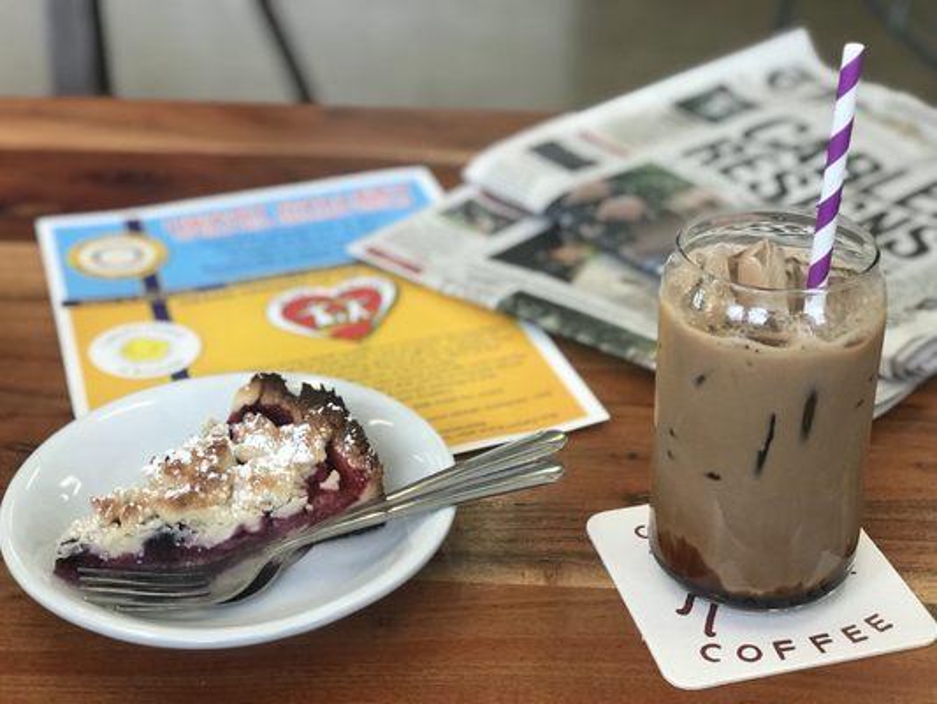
* **grip width for the iced coffee drink:** 7 centimetres
* **length estimate for the slice of berry pie:** 12 centimetres
* **est. distance the slice of berry pie at <234, 486> to the iced coffee drink at <763, 407>:** 19 centimetres
